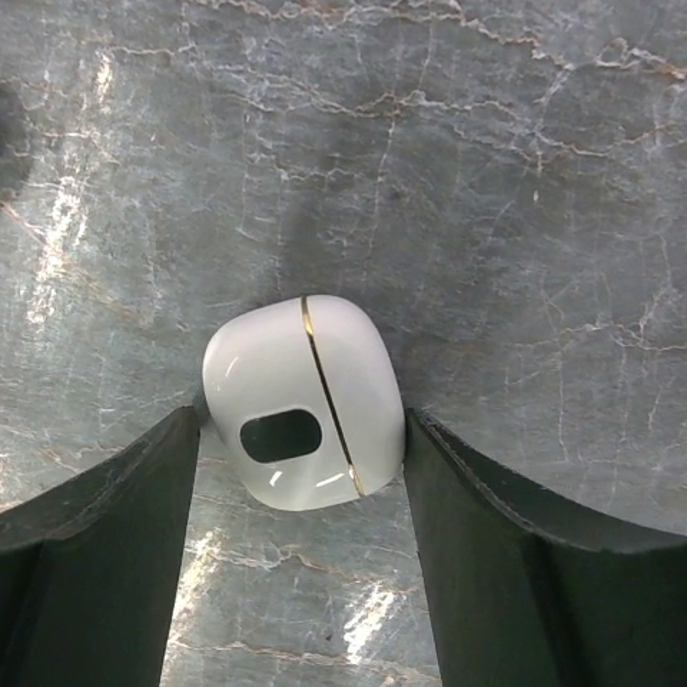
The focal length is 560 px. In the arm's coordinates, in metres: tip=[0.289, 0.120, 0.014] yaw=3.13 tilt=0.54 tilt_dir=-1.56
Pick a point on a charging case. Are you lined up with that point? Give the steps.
Charging case: pixel (301, 387)
Where the gripper would land: (299, 422)
Error right in the image: about 0.001 m
Error up in the image: about 0.017 m
Image right, in the arm's axes = (cos(yaw), sin(yaw)) = (cos(3.13), sin(3.13)) = (-1.000, 0.012)
Image up, in the arm's axes = (-sin(yaw), cos(yaw)) = (-0.012, -1.000)
Move = error right * image right + error up * image up = 0.001 * (-1.000, 0.012) + 0.017 * (-0.012, -1.000) = (-0.001, -0.017) m
Target = tip + move = (0.289, 0.120) + (-0.001, -0.017) = (0.288, 0.103) m
Length of the move = sqrt((-0.001)^2 + (-0.017)^2) = 0.017 m
Lined up (within 0.02 m)? 0.017 < 0.02, so yes
